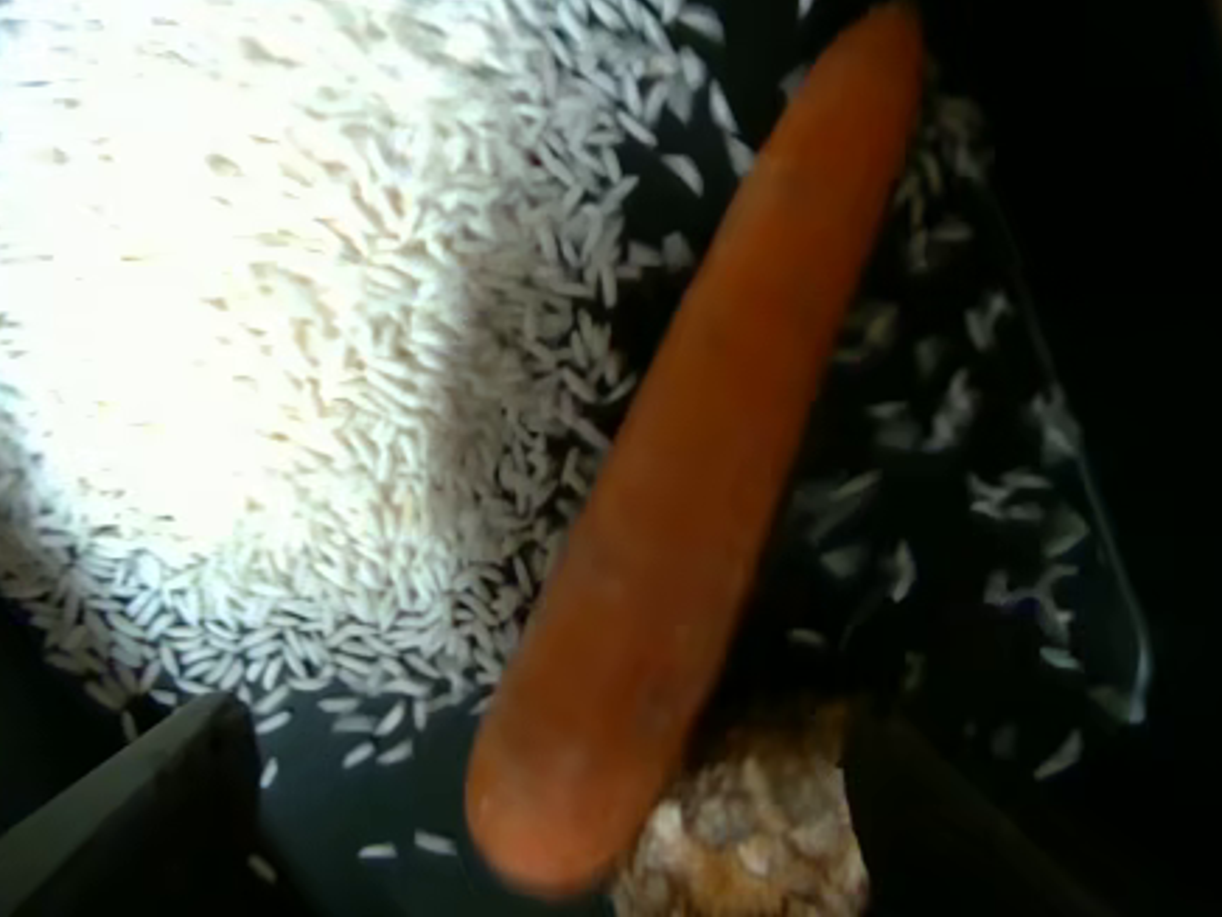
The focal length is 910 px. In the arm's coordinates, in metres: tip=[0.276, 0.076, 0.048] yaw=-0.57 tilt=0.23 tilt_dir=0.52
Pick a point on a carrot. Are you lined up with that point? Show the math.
Carrot: at (612, 674)
Going straight down, the gripper lands at: (512, 537)
Gap right in the picture: about 0.012 m
Gap up in the picture: about -0.010 m
Picture right, in the arm's axes = (cos(yaw), sin(yaw)) = (cos(-0.57), sin(-0.57)) = (0.842, -0.540)
Picture up, in the arm's axes = (-sin(yaw), cos(yaw)) = (0.540, 0.842)
Move = gap right * picture right + gap up * picture up = 0.012 * (0.842, -0.540) + (-0.010) * (0.540, 0.842) = (0.005, -0.015) m
Goal = tip + move = (0.276, 0.076) + (0.005, -0.015) = (0.281, 0.061) m
Distance to move = sqrt(0.005^2 + (-0.015)^2) = 0.016 m
Lined up (within 0.02 m)? 0.016 < 0.02, so yes
